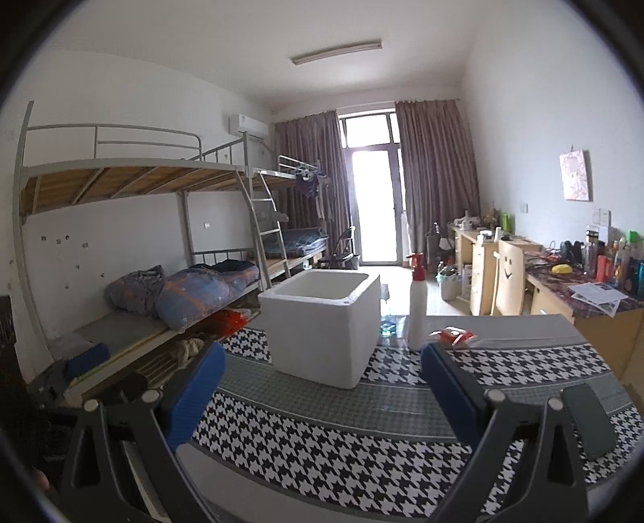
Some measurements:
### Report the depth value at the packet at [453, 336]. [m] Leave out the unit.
0.45

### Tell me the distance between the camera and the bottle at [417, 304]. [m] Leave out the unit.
0.45

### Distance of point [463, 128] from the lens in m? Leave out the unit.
2.87

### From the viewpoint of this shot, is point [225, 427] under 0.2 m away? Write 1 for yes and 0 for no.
0

